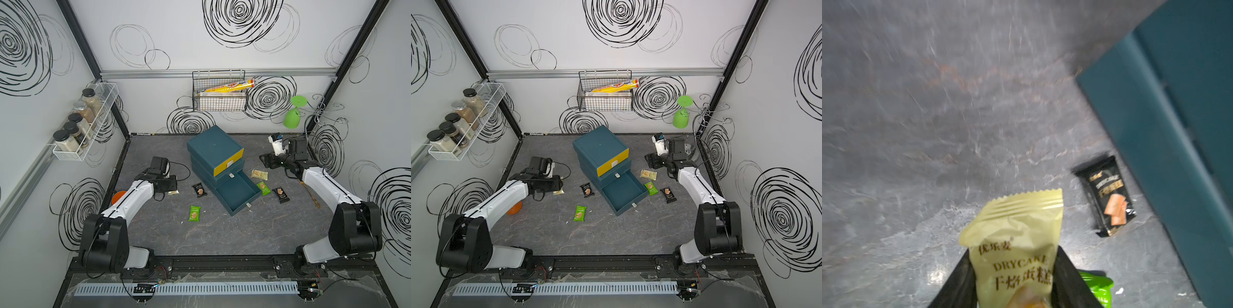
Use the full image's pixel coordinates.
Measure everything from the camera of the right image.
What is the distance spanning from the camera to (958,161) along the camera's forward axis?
0.170 m

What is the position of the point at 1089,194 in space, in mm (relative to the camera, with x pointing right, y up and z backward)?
(69, -43, -202)

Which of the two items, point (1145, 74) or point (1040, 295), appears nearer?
point (1040, 295)

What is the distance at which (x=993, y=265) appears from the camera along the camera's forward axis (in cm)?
7.1

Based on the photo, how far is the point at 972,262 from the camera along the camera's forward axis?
0.072 metres

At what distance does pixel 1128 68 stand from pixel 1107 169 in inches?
3.84

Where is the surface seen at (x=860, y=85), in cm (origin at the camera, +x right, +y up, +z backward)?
(-15.5, 6.0, -14.8)

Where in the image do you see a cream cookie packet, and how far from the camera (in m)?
(1016,240), 0.073 m

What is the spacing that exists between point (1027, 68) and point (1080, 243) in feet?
0.652

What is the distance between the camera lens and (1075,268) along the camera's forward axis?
0.242 feet

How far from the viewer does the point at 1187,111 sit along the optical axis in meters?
0.139

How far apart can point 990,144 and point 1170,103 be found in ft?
0.519

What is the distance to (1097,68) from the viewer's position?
0.568 ft

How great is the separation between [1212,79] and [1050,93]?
0.124 meters

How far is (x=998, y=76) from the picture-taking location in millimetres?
184

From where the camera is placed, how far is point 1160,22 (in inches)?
4.83

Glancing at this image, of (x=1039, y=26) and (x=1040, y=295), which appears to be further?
(x=1039, y=26)

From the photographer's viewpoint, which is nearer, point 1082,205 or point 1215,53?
point 1215,53
